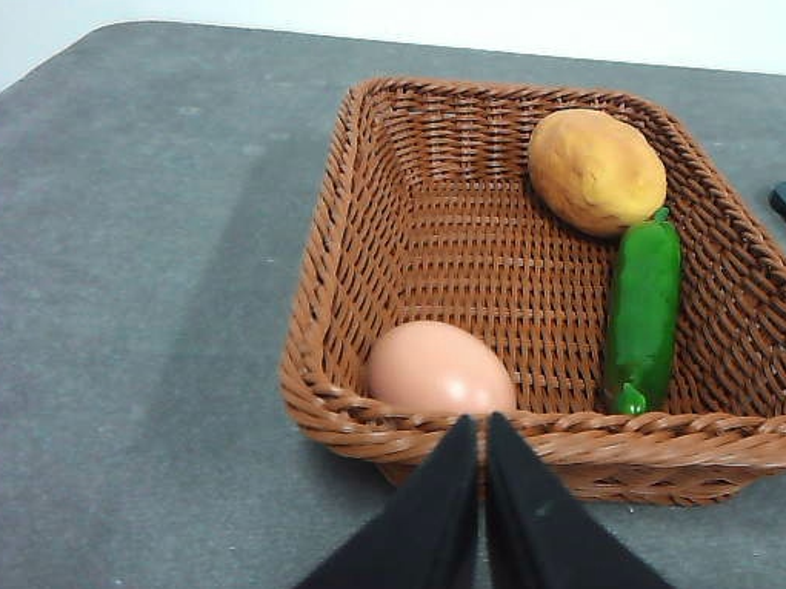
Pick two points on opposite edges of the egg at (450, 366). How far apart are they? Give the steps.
True size ≈ 4.8 cm
Edges: (368, 366), (503, 366)
Size in the image = 503 - 368 = 135 px
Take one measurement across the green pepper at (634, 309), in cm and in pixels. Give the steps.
True size ≈ 2.9 cm
Edges: (609, 307), (676, 314)
Size in the image = sqrt((676 - 609)^2 + (314 - 307)^2) = 67 px
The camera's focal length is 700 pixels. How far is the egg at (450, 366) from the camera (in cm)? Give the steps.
Depth = focal length * true size / size in the image = 700 * 4.8 / 135 = 24.9 cm
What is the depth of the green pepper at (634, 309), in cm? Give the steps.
Depth = focal length * true size / size in the image = 700 * 2.9 / 67 = 30.3 cm
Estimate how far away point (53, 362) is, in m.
0.29
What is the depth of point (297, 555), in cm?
22.7
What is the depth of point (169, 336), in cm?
30.8
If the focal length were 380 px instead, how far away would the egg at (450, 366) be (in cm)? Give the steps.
Depth = focal length * true size / size in the image = 380 * 4.8 / 135 = 13.5 cm
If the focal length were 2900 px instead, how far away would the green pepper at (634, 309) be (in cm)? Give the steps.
Depth = focal length * true size / size in the image = 2900 * 2.9 / 67 = 125.5 cm
